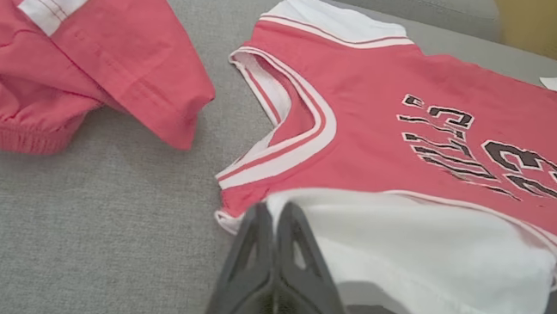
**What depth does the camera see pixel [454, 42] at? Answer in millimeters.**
around 520 millimeters

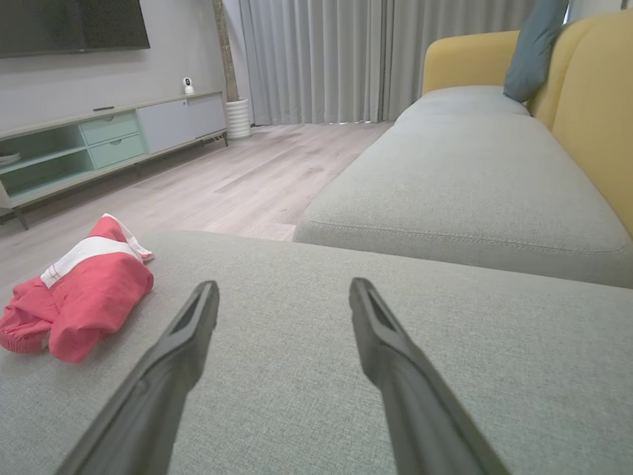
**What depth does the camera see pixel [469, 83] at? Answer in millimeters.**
around 2488 millimeters

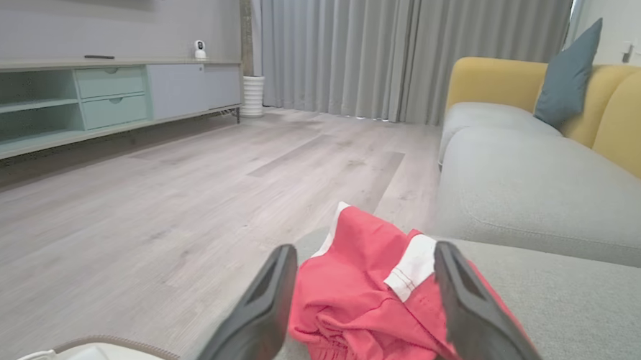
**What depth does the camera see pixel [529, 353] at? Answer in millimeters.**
around 58 millimeters

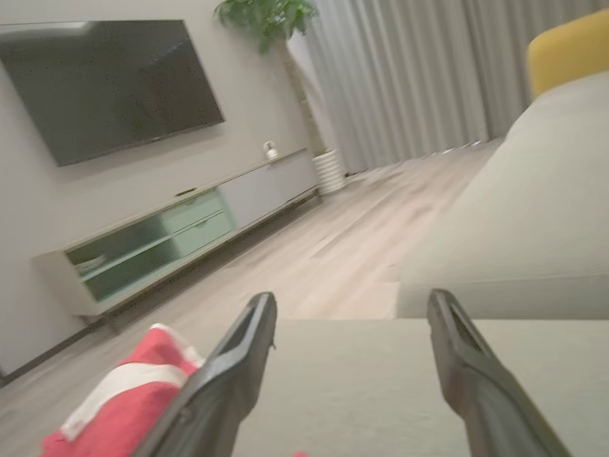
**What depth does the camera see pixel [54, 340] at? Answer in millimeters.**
around 2093 millimeters

